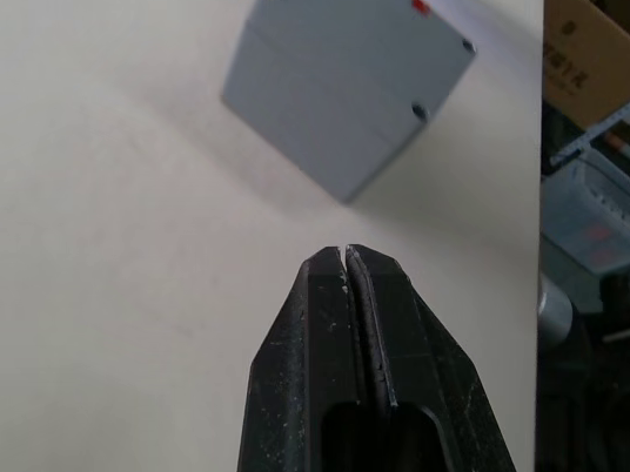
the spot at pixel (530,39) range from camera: 0.374 m.
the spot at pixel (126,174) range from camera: 0.163 m.
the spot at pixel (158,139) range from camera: 0.176 m.
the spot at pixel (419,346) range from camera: 0.065 m.
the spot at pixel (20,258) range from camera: 0.132 m.
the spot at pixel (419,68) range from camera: 0.175 m.
